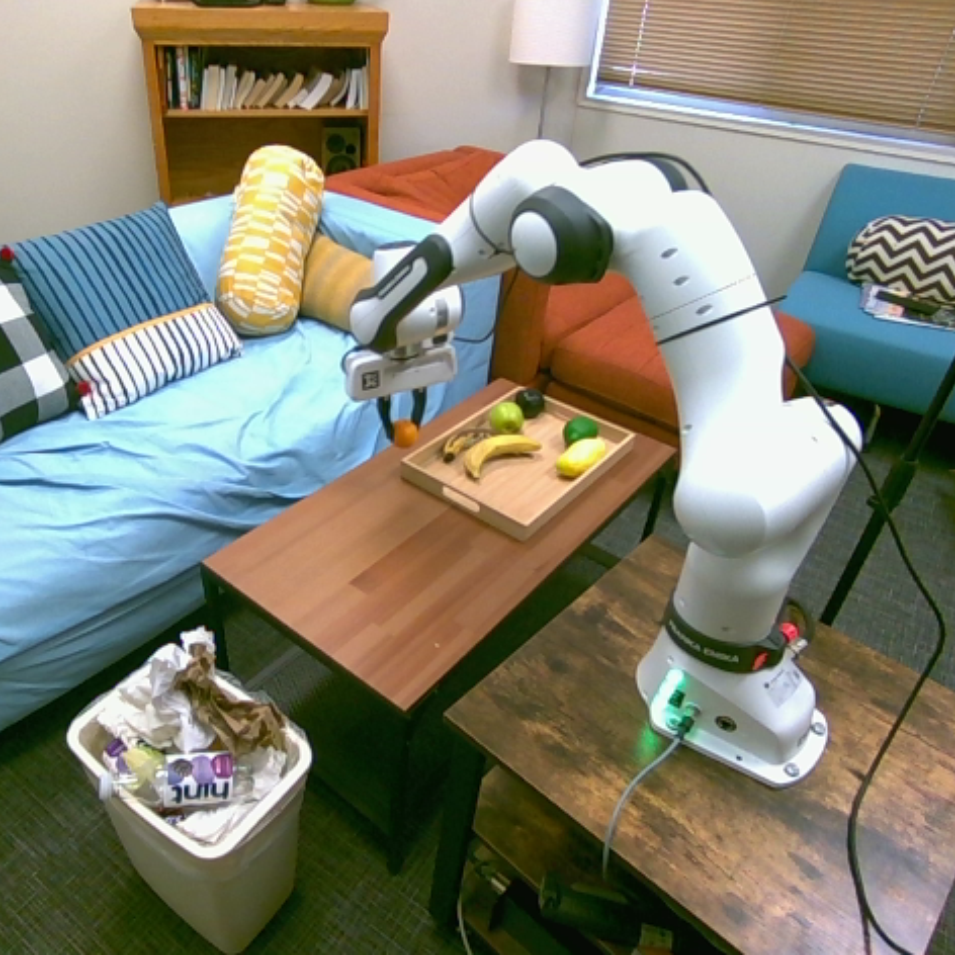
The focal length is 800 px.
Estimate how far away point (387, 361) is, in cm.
132.5
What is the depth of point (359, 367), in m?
1.311
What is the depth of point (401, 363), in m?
1.322
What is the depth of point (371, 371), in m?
1.323
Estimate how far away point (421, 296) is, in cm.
105.9
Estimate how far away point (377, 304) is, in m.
1.126
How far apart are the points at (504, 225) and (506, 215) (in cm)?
1.4
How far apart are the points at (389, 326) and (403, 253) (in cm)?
16.1
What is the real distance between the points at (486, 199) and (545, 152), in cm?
8.2
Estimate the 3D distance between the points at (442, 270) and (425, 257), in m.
0.029
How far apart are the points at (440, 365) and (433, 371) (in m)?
0.014
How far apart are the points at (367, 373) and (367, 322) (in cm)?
18.5
